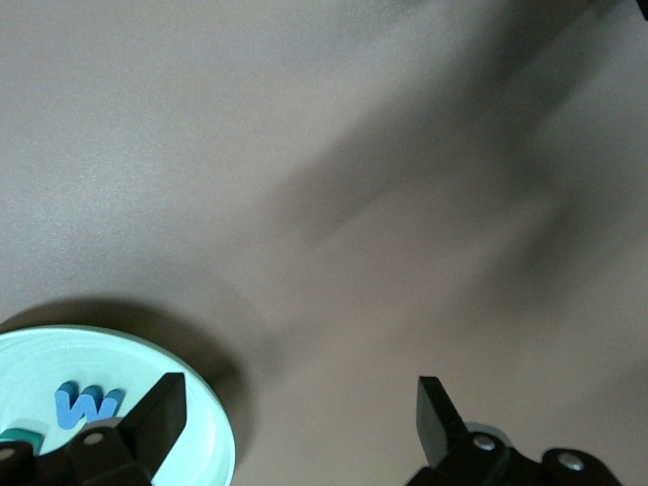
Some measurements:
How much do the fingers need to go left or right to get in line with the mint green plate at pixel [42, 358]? Just about 6.9 inches to the left.
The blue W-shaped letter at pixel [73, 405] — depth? 10.2 inches, roughly.
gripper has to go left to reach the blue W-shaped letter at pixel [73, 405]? Yep
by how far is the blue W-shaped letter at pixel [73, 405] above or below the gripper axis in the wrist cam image It's 2.0 inches down.
